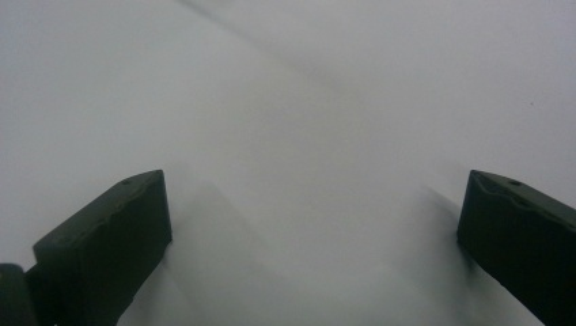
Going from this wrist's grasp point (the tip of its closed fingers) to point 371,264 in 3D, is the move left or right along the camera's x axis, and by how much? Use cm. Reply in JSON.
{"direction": "right", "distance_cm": 1.8}

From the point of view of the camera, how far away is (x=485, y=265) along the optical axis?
0.254 feet

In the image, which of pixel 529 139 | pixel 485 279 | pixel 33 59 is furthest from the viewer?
pixel 33 59

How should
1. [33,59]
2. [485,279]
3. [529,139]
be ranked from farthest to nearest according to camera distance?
1. [33,59]
2. [529,139]
3. [485,279]

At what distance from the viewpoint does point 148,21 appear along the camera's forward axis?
143 millimetres

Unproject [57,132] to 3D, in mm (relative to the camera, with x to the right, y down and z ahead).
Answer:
(-90, -12, 115)

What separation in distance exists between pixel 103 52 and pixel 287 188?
0.351 feet

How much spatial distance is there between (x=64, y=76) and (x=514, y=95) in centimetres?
19.2

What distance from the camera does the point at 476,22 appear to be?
140mm

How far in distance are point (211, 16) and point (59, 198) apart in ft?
0.338

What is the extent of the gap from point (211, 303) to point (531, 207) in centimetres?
8.6

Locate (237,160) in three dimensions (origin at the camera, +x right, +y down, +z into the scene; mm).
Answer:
(-18, -1, 109)

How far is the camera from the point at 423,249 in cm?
9.4

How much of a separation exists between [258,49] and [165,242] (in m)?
0.090

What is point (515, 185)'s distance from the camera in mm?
72

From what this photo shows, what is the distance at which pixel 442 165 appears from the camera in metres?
0.107

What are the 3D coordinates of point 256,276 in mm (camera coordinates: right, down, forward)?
(-9, 35, 91)

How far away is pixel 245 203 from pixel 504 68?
4.93 inches

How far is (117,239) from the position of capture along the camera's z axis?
6.4 cm

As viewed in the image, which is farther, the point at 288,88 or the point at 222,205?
the point at 288,88

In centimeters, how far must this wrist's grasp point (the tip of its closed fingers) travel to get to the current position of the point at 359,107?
3.7

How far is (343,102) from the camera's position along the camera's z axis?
120mm

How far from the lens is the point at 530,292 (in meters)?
0.066

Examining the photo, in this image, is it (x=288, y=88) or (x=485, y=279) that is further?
(x=288, y=88)

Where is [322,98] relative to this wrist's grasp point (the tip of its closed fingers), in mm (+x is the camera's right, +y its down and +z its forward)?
(6, -35, 9)

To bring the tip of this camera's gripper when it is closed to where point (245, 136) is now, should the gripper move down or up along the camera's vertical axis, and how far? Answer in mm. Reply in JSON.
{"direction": "up", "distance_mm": 19}
